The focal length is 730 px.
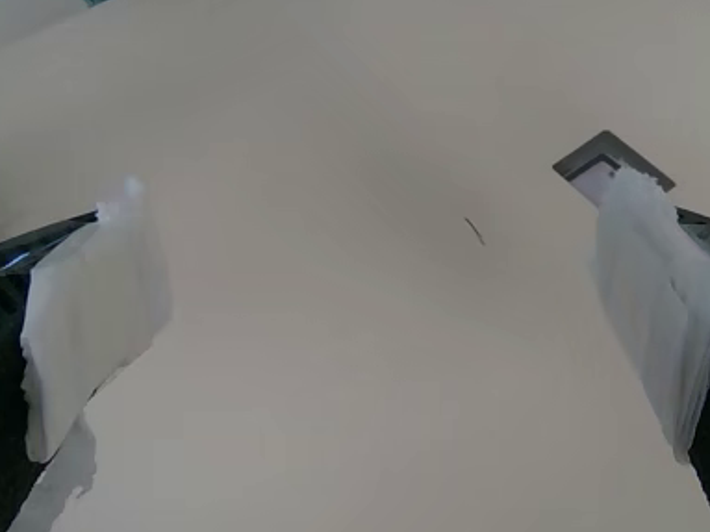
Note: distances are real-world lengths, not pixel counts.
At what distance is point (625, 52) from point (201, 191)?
1.029 ft

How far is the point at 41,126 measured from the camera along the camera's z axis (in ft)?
1.786

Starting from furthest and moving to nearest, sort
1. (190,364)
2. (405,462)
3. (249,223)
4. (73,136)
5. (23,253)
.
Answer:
1. (73,136)
2. (249,223)
3. (190,364)
4. (405,462)
5. (23,253)

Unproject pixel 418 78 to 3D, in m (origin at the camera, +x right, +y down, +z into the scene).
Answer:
(0.046, -0.135, 0.517)

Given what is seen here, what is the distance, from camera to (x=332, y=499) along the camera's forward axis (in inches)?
14.78

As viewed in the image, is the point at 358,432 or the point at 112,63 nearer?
the point at 358,432

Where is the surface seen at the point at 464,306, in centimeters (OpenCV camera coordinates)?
(6.3, 2.3, 41.8)

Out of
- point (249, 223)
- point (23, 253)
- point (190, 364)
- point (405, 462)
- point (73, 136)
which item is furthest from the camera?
point (73, 136)

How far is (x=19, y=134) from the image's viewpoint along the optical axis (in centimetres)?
54.4

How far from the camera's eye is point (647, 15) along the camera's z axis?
51.8 cm

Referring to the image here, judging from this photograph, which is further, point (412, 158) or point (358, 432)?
point (412, 158)

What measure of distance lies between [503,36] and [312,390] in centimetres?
29.9

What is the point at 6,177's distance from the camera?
0.524 meters

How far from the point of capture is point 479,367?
1.307 feet

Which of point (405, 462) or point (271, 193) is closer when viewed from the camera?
point (405, 462)

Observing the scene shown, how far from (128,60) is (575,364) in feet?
1.329

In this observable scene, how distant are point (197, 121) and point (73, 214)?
0.343 feet

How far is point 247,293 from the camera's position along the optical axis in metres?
0.445

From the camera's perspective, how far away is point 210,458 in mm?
397

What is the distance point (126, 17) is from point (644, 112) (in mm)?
412

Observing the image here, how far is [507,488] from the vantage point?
364 mm

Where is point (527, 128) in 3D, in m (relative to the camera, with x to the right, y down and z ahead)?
(0.116, -0.092, 0.479)

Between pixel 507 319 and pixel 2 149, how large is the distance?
0.378m
